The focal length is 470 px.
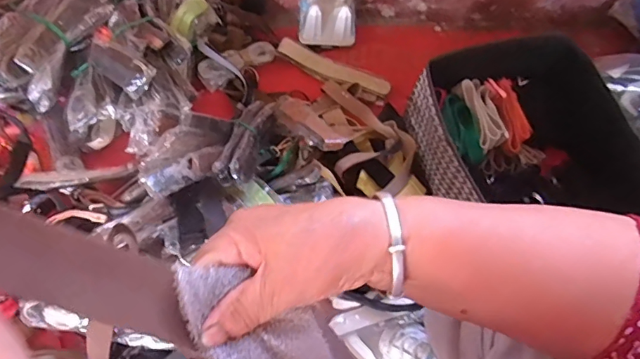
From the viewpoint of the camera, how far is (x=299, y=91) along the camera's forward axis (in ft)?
3.384

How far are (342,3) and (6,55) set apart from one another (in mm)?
662

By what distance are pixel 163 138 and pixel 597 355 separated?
561 mm

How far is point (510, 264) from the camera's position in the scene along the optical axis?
271mm

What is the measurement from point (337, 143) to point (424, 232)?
1.367 feet

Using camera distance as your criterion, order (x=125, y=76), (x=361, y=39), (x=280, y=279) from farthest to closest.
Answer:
1. (x=361, y=39)
2. (x=125, y=76)
3. (x=280, y=279)

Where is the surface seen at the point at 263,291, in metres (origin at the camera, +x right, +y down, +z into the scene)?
(-0.030, 0.058, 0.247)

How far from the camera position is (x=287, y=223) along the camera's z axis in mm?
256

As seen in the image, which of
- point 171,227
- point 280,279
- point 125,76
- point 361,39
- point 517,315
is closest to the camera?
point 280,279

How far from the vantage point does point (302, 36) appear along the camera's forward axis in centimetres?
103.1

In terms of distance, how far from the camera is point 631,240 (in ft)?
0.935

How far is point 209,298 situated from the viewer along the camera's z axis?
0.251 meters

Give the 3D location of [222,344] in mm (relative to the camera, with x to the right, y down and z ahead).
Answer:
(-52, 88, 253)

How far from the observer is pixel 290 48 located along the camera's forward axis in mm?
1029

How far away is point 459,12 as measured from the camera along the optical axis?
1.129 metres

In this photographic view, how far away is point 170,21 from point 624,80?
894 millimetres

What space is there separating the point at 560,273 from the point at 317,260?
137 millimetres

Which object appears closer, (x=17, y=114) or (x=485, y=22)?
(x=17, y=114)

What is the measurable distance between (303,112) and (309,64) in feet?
0.830

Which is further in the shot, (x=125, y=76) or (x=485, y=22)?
(x=485, y=22)

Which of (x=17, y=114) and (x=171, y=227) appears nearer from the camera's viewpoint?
(x=171, y=227)

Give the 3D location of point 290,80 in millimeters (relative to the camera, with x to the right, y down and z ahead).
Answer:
(-67, -220, 1035)

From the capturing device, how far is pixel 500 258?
27.1 centimetres
